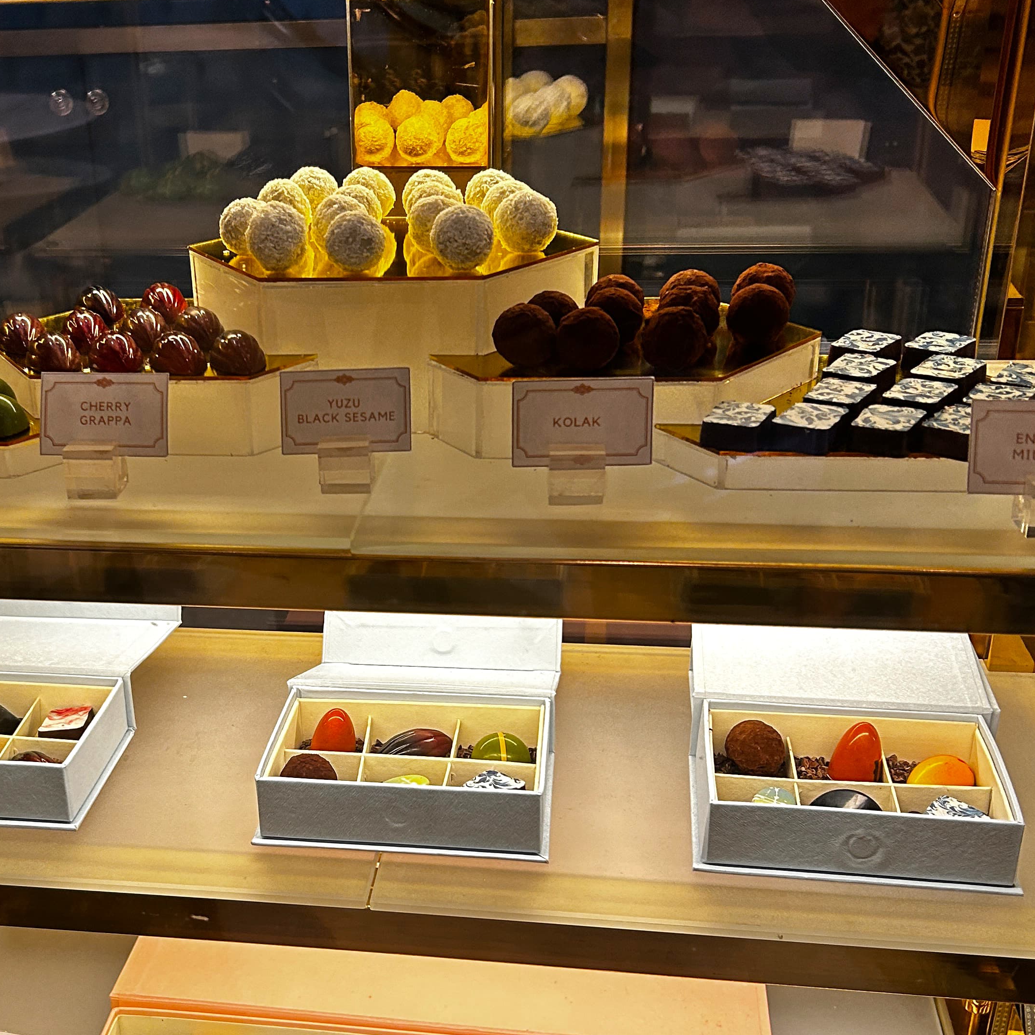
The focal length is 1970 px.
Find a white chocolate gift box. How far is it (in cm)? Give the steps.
Pixel: (858, 828)
Opposite edges: (691, 785), (1022, 820)
Apparent span = √((1022 - 691)² + (820 - 785)²) = 333 px
Actual span ≈ 12.6 cm
Depth = focal length × actual span / apparent span = 1970 × 12.6 / 333 = 74.5 cm
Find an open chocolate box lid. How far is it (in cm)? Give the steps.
Pixel: (481, 998)
Opposite edges: (118, 974), (767, 1027)
Apparent span = √((767 - 118)² + (1027 - 974)²) = 651 px
Actual span ≈ 29.2 cm
Depth = focal length × actual span / apparent span = 1970 × 29.2 / 651 = 88.4 cm
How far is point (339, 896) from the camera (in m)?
0.759
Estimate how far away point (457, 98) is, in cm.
80.1
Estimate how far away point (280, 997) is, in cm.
89.7
